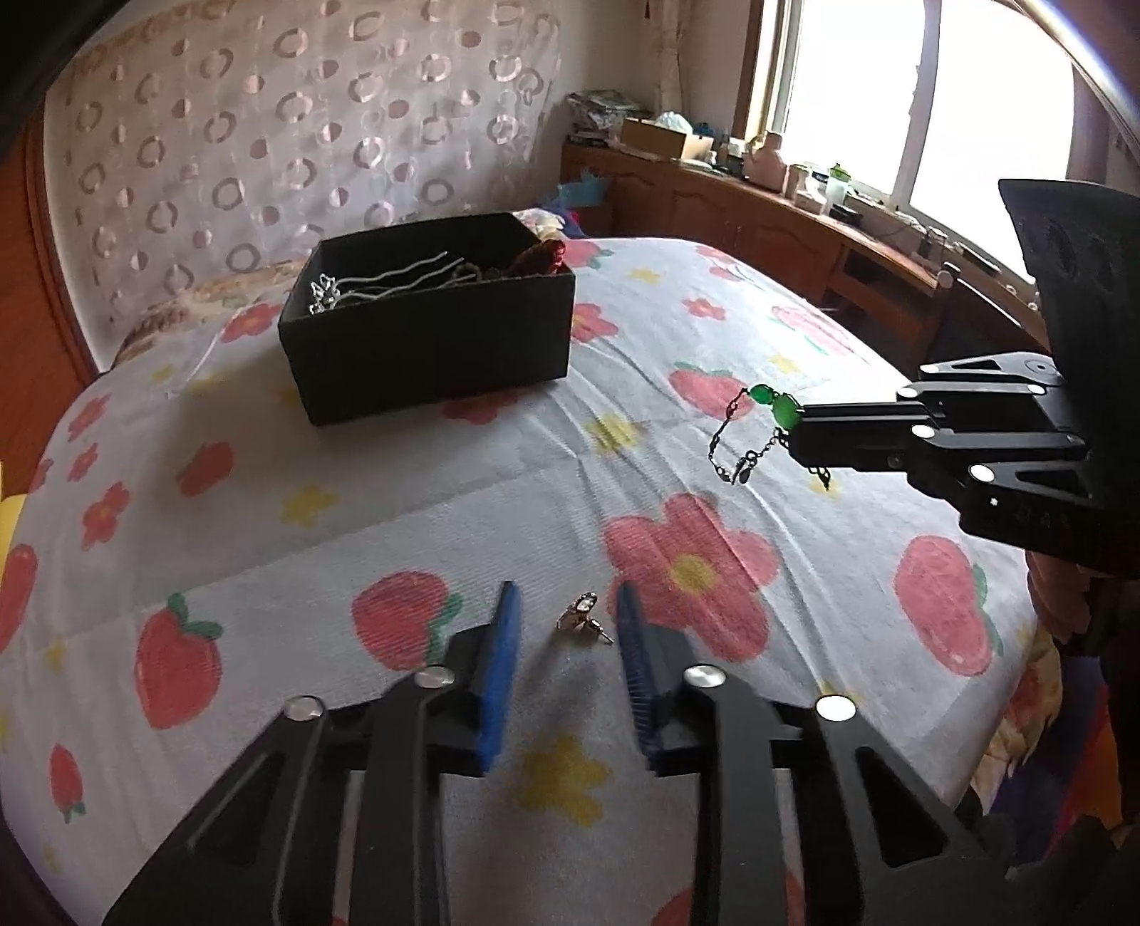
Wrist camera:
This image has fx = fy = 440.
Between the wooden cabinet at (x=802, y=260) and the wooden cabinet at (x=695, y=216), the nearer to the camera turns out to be the wooden cabinet at (x=802, y=260).
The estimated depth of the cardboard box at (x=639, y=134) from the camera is 136.3 cm.
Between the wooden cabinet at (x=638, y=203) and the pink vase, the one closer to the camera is the pink vase.
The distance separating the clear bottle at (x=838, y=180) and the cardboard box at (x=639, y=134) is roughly 82.1 cm.
